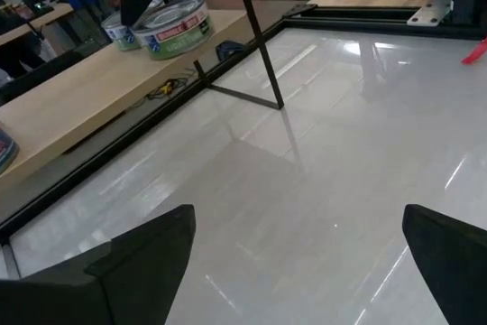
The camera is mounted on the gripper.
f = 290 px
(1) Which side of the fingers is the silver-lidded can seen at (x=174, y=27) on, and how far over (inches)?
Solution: left by 4.5
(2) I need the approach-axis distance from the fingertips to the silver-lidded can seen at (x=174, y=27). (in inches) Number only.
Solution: 9.3
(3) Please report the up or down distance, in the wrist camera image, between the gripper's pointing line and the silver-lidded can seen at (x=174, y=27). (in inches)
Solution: up by 3.4
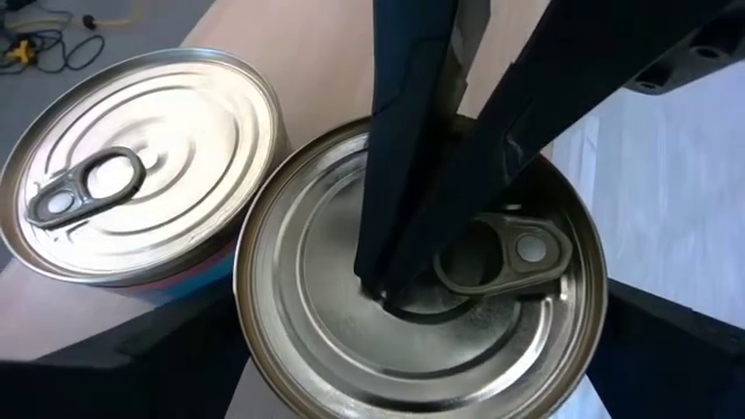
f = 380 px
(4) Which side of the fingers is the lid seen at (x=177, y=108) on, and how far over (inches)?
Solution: left by 3.1
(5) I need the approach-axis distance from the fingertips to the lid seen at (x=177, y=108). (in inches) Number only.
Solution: 1.5
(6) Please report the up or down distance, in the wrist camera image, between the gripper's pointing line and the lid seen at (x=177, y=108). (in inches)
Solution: up by 1.8
